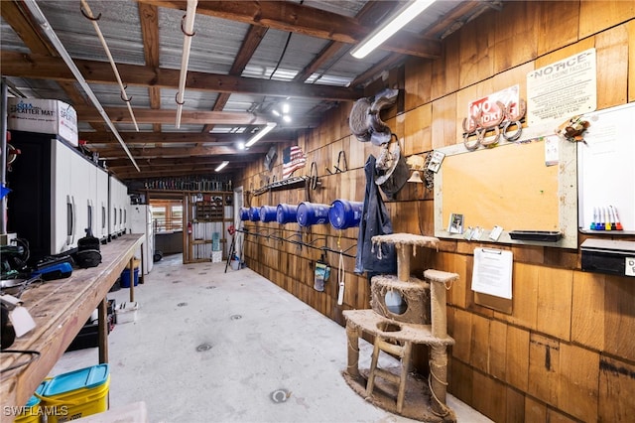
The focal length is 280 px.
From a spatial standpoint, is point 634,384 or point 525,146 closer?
point 634,384

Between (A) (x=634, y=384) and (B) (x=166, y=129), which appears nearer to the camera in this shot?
(A) (x=634, y=384)

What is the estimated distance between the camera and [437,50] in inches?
95.4

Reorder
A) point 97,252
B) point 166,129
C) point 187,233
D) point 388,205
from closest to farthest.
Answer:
point 97,252 → point 388,205 → point 166,129 → point 187,233

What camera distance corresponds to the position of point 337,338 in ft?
11.3

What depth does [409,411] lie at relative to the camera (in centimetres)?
212

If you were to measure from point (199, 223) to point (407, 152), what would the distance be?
804 centimetres

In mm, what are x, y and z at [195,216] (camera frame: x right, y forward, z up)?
(-3984, 9078, -179)

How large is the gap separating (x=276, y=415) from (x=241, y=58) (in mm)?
3077

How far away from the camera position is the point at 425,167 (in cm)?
256

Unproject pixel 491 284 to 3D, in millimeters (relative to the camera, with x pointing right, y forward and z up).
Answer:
(1293, 2057, -542)

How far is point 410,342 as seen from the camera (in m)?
2.10

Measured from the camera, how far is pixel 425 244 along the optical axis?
7.30 feet

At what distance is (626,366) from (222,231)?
30.6 feet

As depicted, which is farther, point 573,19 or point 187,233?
point 187,233

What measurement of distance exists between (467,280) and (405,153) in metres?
1.33

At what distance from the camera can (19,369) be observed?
789 millimetres

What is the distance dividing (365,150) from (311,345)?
2.43 meters

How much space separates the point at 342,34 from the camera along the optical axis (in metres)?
2.06

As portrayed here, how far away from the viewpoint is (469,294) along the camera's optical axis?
88.0 inches

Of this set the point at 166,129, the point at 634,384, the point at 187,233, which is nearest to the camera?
the point at 634,384

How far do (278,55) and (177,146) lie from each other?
4.23m

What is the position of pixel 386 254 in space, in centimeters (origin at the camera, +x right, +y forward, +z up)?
(68, 273, -43)
